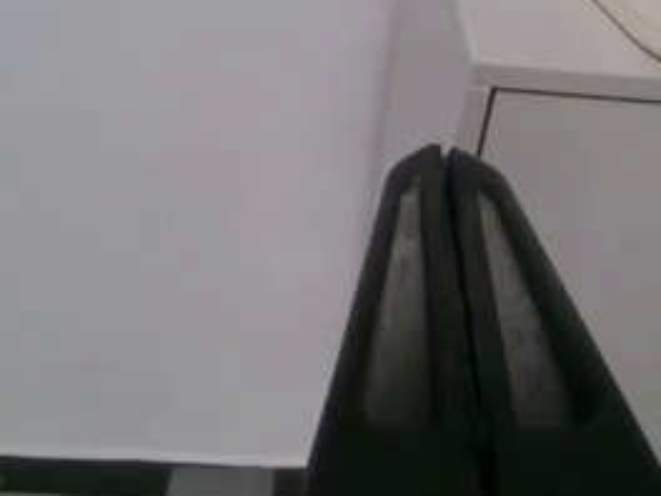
> Is the distance from the camera to the spot at pixel (18,161) greater than the distance to the spot at pixel (617,134)?
Options: No | Yes
Yes
> Is the distance from the camera to the spot at pixel (279,359) greater than the distance to the spot at pixel (469,3)?
Options: No | Yes
Yes
> Is the distance from the camera to the spot at pixel (206,76) greater than the distance to the spot at pixel (93,324)?
Options: No | Yes
No
